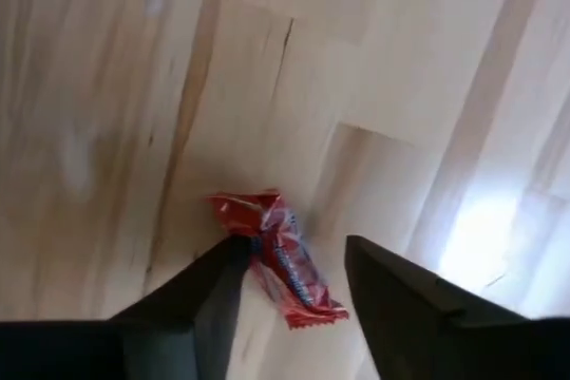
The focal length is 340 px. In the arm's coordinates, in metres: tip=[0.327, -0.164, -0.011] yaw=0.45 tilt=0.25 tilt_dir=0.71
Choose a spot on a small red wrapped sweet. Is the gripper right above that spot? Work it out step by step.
Small red wrapped sweet: pixel (278, 268)
Where the gripper would land: (297, 249)
Error right in the picture ≈ -0.008 m
Error up in the picture ≈ -0.002 m
Picture right, in the arm's axes = (cos(yaw), sin(yaw)) = (cos(0.45), sin(0.45)) = (0.900, 0.435)
Picture up, in the arm's axes = (-sin(yaw), cos(yaw)) = (-0.435, 0.900)
Move = error right * picture right + error up * picture up = -0.008 * (0.900, 0.435) + (-0.002) * (-0.435, 0.900) = (-0.006, -0.005) m
Target = tip + move = (0.327, -0.164) + (-0.006, -0.005) = (0.321, -0.169) m
Length of the move = sqrt((-0.006)^2 + (-0.005)^2) = 0.008 m
Lined up (within 0.02 m)? 0.008 < 0.02, so yes
